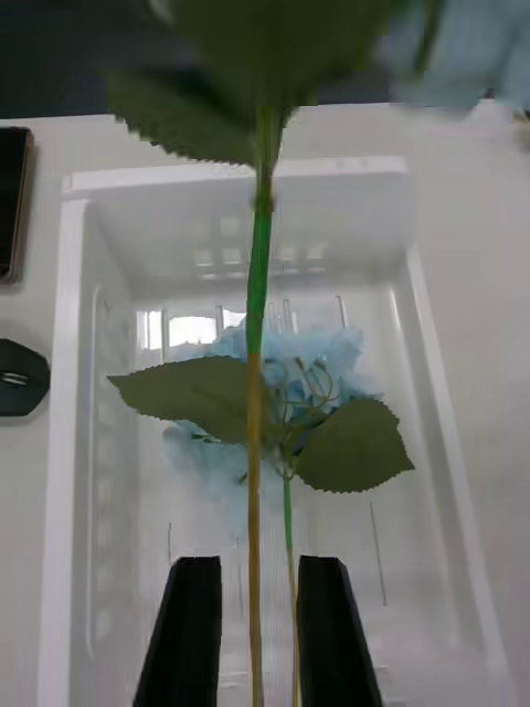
3D dist the spot at pixel x=84, y=580 to the spot at pixel x=59, y=464:
68 mm
3D dist the spot at pixel x=505, y=405 to the spot at pixel x=158, y=336:
313 mm
3D dist the spot at pixel x=142, y=541 to the spot at pixel x=51, y=267:
259 mm
range to the spot at pixel x=59, y=464:
247 mm
distance camera to the spot at pixel x=51, y=267:
403 mm
the spot at pixel x=158, y=336 depth (from camera):
382 mm
depth of the spot at pixel x=201, y=263:
365 mm
farther of the spot at pixel x=505, y=405 and the spot at pixel x=142, y=541:
the spot at pixel x=505, y=405
